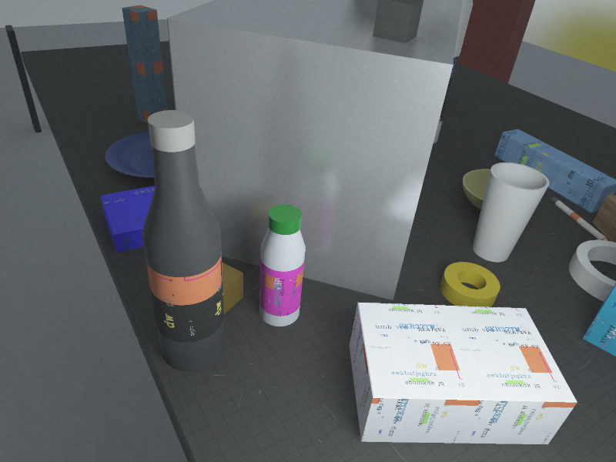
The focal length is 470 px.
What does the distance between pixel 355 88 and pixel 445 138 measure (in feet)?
1.738

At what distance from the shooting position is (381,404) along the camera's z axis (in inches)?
14.15

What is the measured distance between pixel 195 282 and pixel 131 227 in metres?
0.219

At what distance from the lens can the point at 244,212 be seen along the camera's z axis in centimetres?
51.8

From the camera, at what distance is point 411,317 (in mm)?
423

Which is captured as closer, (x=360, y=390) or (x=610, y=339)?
(x=360, y=390)

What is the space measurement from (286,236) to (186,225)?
0.105m

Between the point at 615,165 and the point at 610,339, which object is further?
the point at 615,165

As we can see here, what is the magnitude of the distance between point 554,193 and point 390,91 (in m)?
0.479

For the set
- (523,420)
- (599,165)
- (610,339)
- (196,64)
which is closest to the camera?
(523,420)

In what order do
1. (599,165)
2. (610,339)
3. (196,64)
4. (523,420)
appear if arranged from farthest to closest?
(599,165) → (610,339) → (196,64) → (523,420)

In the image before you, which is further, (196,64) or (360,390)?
(196,64)

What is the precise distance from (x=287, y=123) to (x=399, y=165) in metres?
0.111

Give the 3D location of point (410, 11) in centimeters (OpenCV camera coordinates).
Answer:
(8.7, -18.6, 40.4)

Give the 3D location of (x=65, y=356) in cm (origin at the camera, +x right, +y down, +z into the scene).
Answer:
(-72.7, 37.6, 142.5)

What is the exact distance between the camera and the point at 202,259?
363 millimetres

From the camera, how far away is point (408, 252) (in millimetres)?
601

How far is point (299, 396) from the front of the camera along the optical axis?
0.420m

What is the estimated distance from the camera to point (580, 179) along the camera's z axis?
2.345ft

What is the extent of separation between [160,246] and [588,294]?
49.3 cm

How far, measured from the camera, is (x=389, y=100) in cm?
40.5

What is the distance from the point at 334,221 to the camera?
0.491 metres

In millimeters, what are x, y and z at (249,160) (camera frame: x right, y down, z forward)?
(-59, -71, 479)
